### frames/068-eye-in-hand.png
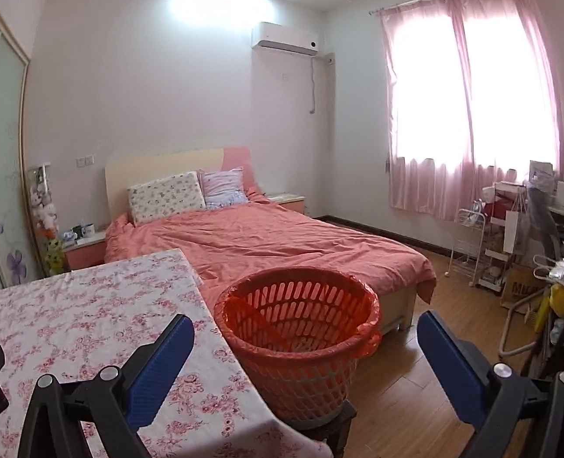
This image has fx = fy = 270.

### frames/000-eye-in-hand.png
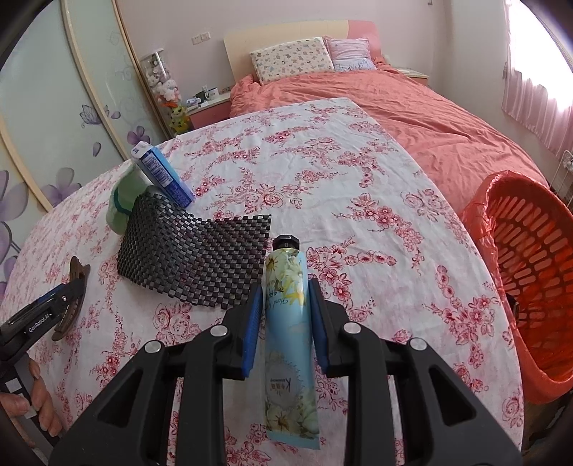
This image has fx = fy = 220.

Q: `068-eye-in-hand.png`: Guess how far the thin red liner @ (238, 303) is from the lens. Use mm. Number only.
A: 480
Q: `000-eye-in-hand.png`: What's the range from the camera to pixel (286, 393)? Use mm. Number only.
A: 72
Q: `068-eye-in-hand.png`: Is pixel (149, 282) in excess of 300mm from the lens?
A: Yep
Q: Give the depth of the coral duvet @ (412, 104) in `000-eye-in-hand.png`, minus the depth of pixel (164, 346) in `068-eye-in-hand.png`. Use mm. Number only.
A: 807
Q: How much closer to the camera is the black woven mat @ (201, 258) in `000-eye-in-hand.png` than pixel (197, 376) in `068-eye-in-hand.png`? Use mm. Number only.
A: 113
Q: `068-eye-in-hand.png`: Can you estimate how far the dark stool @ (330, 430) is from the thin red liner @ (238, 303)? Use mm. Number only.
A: 316
